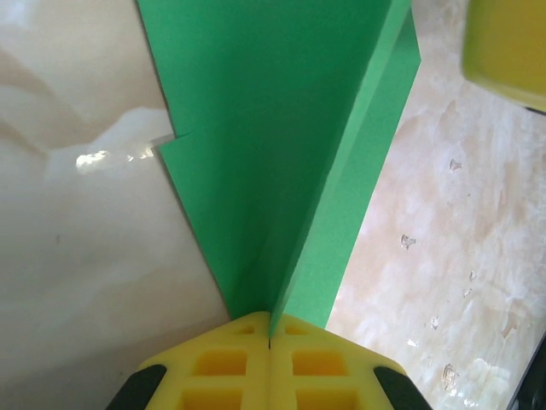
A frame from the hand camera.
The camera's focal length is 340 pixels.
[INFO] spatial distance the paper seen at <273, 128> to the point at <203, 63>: 24 mm
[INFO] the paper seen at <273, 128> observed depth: 90 mm
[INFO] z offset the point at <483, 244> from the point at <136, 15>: 133 mm
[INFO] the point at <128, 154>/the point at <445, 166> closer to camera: The point at <128, 154>
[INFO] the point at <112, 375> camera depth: 71 mm
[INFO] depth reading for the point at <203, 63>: 76 mm
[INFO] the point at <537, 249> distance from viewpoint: 282 mm
